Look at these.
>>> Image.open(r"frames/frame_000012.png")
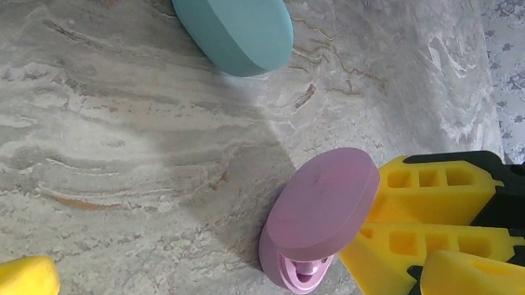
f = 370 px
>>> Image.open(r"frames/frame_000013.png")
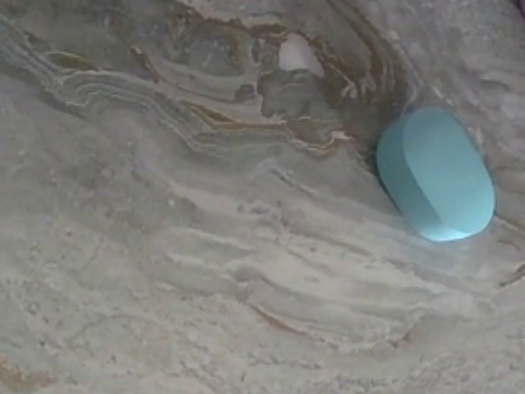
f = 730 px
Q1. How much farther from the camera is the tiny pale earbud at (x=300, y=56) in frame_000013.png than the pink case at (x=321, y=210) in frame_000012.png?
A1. 16.1 cm

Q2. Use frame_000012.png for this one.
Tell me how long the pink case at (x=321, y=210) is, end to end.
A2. 7.1 cm

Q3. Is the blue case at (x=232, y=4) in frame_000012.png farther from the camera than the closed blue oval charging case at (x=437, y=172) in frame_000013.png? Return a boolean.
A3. False

